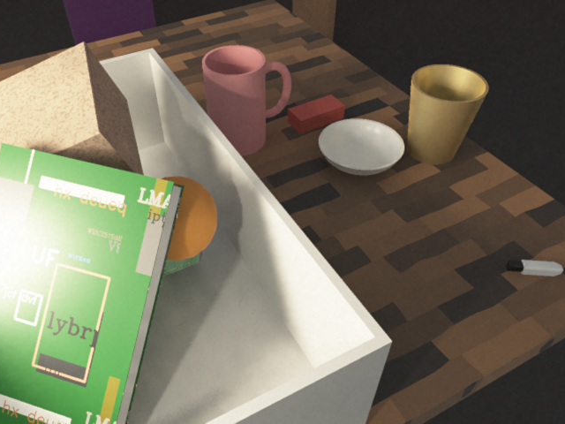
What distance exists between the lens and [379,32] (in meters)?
2.44

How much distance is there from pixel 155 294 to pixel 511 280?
1.052ft

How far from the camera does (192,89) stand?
2.290 ft

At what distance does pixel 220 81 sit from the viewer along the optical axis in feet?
1.73

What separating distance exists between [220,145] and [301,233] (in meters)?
0.12

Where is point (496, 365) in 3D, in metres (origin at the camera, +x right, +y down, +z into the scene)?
(0.169, 0.121, 0.413)

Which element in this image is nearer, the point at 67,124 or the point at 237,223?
the point at 67,124

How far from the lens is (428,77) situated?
22.70 inches

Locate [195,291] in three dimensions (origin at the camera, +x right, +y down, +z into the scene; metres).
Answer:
(-0.078, 0.071, 0.452)

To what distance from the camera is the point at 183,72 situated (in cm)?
73.0

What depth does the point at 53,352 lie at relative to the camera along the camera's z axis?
1.089 feet

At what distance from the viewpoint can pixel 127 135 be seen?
42.5cm

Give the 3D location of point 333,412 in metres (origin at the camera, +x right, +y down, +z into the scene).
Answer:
(0.031, 0.123, 0.315)

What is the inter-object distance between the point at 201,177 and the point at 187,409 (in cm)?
22.7

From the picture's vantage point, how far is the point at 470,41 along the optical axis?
2.38 metres

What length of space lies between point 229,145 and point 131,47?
1.531 ft

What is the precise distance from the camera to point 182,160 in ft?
1.83

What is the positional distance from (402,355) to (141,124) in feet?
1.22

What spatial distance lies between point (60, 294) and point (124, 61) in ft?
0.92
